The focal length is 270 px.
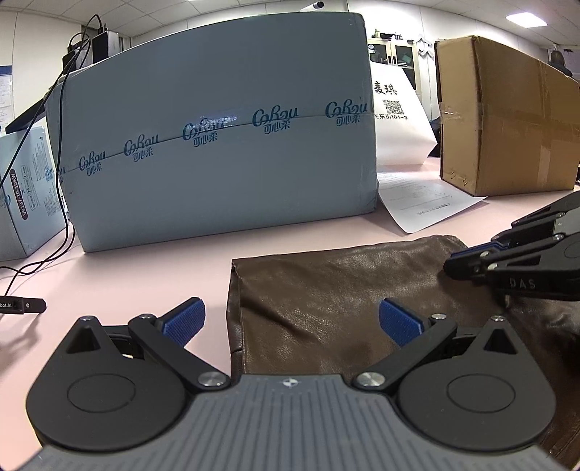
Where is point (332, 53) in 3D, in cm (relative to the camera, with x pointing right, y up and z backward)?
(5.0, 23.4, -29.0)

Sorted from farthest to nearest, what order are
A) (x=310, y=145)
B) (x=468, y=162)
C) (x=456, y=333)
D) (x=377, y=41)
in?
1. (x=377, y=41)
2. (x=468, y=162)
3. (x=310, y=145)
4. (x=456, y=333)

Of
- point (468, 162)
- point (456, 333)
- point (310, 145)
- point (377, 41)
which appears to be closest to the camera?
point (456, 333)

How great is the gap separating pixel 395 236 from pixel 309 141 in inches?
6.43

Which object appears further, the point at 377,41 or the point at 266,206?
the point at 377,41

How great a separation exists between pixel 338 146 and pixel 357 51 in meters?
0.137

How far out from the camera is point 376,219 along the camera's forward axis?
372 mm

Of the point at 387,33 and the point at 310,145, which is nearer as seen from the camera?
the point at 310,145

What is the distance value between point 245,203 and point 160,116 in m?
0.170

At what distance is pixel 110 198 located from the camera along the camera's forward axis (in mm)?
341

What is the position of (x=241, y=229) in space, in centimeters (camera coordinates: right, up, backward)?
(-7.3, 1.1, -38.2)

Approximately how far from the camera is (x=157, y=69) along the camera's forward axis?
274mm

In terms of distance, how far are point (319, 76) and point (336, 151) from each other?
0.104m

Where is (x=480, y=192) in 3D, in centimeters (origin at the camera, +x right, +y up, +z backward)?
(34.0, 8.1, -40.7)

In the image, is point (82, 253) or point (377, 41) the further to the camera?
point (377, 41)

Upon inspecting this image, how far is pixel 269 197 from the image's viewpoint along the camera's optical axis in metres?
0.368

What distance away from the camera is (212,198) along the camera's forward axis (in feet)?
1.179

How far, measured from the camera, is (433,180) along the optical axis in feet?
1.687

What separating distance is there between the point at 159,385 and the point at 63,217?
722mm

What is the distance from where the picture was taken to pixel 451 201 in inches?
15.85

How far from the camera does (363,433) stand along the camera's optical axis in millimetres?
43

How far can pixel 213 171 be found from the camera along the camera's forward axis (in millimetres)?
344

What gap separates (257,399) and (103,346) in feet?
0.180
